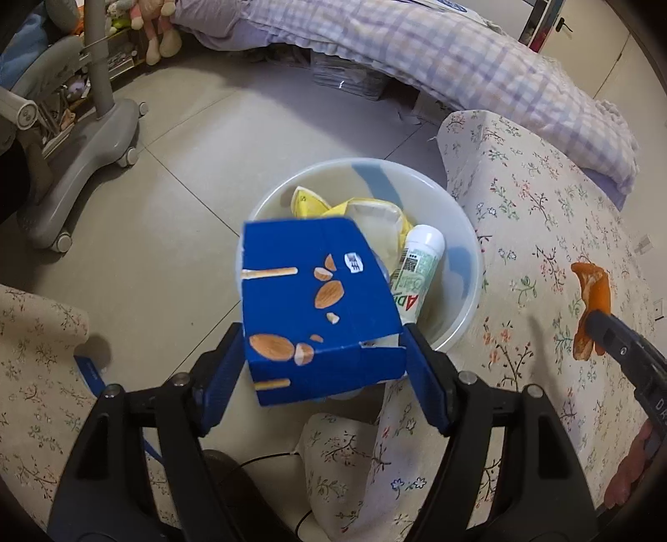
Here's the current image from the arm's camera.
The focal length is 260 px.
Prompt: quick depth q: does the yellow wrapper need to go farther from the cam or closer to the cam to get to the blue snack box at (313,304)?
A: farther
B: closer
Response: B

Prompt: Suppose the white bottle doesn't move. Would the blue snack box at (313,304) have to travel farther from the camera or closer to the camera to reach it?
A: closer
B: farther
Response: B

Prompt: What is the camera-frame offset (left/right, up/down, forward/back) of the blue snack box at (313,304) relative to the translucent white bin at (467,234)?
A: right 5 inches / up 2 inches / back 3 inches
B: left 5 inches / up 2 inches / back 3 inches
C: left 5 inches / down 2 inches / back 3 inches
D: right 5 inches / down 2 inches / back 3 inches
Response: C

